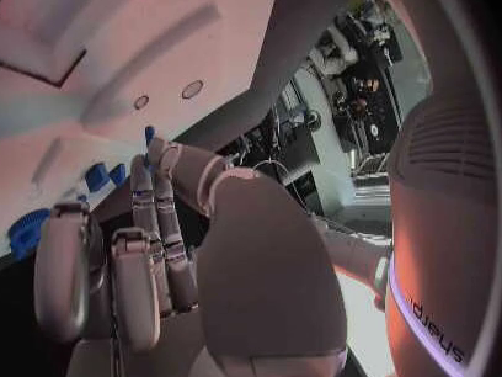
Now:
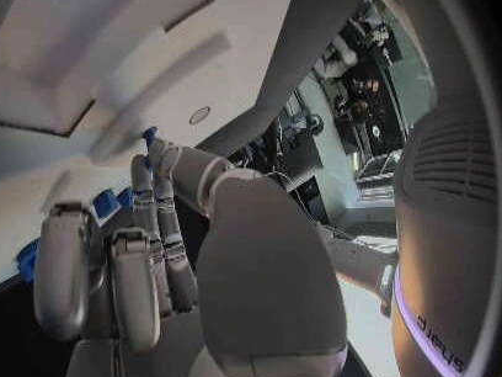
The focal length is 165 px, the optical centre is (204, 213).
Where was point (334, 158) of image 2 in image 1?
[331, 155]
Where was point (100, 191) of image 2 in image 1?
[92, 164]
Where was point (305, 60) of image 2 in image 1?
[300, 46]
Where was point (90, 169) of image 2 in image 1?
[81, 138]
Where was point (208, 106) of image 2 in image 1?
[201, 80]
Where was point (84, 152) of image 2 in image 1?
[75, 118]
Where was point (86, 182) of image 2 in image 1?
[78, 153]
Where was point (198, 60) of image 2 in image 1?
[189, 29]
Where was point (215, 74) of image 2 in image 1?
[207, 46]
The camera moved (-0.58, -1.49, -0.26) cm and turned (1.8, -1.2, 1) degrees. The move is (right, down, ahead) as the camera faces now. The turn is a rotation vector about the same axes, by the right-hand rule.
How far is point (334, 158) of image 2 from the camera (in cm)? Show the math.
Match in image 1: (331, 155)
Lens distortion: too large to triangulate
Depth ≈ 234.1 cm
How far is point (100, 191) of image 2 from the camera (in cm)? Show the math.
Match in image 1: (92, 164)
Lens distortion: too large to triangulate
Depth ≈ 14.8 cm
